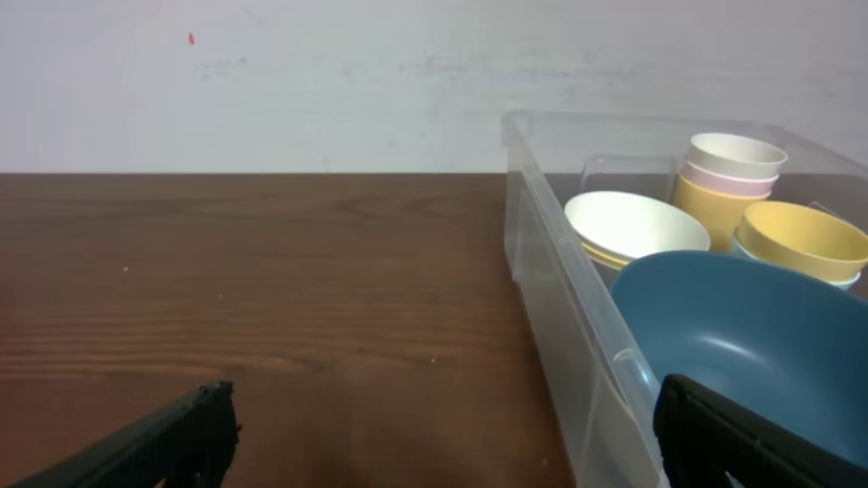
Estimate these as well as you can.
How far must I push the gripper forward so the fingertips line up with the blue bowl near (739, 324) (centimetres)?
16.2
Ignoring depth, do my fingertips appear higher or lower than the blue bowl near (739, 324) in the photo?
lower
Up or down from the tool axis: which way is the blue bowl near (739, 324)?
down
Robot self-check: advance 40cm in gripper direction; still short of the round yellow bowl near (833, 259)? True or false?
false
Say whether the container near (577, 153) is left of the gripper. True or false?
false
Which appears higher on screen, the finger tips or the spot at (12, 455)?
the finger tips
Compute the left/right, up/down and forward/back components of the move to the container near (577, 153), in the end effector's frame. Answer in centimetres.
right: 13.7, then down: 3.7, then forward: 35.7
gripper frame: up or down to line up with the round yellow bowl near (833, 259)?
down
